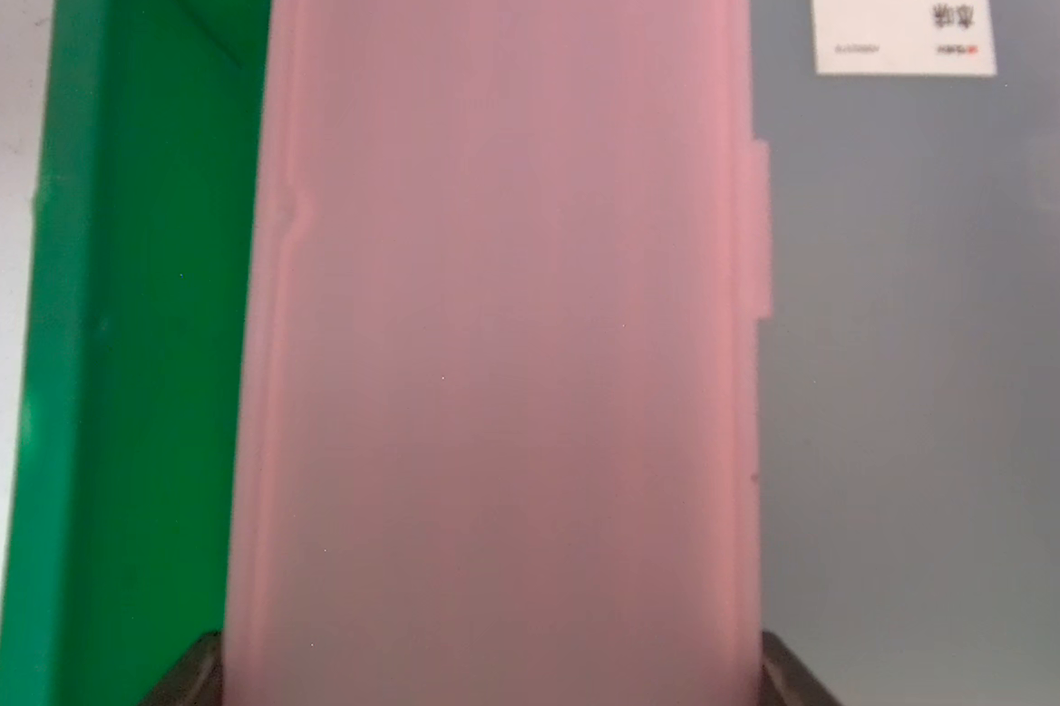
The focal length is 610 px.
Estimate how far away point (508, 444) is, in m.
0.098
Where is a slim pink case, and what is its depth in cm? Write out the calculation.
Position in the image: (572, 408)
Edges: (248, 321), (753, 325)
Apparent size = √((753 - 248)² + (325 - 321)²) = 505 px
Actual size ≈ 8.3 cm
Distance from the camera = focal length · actual size / apparent size = 610 · 8.3 / 505 = 10.0 cm
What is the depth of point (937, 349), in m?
0.107
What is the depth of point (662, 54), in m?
0.104
